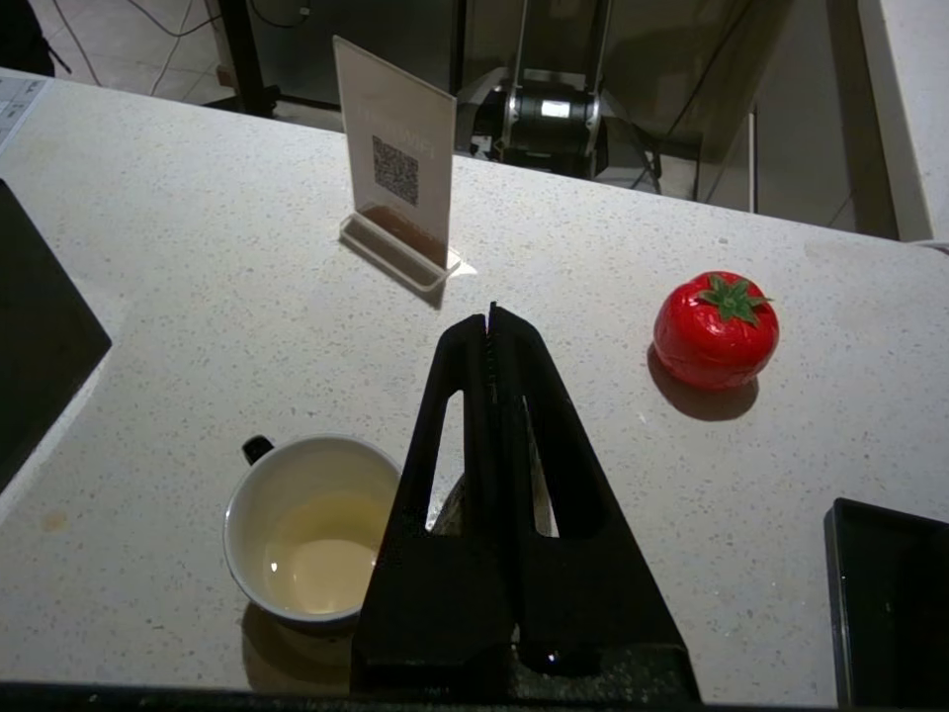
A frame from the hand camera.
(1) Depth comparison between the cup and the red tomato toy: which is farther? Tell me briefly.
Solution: Farther: the red tomato toy
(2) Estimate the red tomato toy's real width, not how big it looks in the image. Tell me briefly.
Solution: Maybe 0.074 m.
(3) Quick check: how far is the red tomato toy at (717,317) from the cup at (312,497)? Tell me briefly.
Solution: Best guess: 0.275 m.
